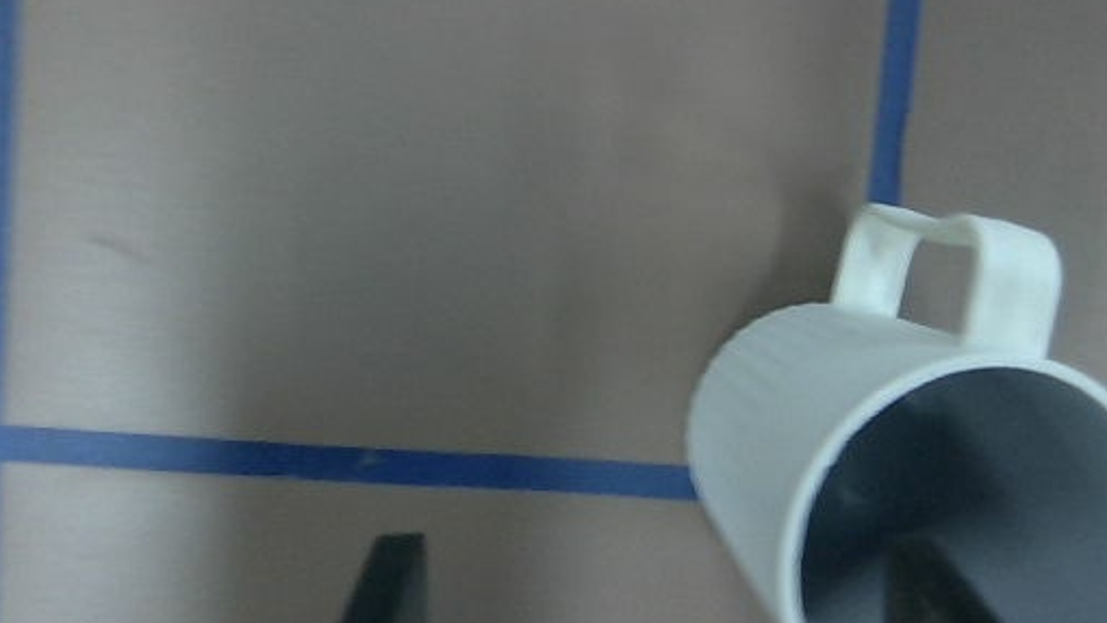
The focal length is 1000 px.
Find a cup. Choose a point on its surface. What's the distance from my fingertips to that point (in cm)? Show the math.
Where the fingertips would meet: at (650, 581), depth ~ 16.0 cm
Cup: at (849, 424), depth ~ 21.6 cm
Forward = object depth - fingertip depth = 21.6 - 16.0 = 5.6 cm
Right of the fingertips ~ 4.7 cm
Down from the fingertips ~ -1.4 cm
Total distance = sqrt(forward**2 + right**2 + down**2) = sqrt(5.6**2 + 4.7**2 + (-1.4)**2) = 7.4 cm
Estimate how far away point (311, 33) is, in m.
0.287
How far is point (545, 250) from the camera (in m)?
0.298
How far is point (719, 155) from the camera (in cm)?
30.1
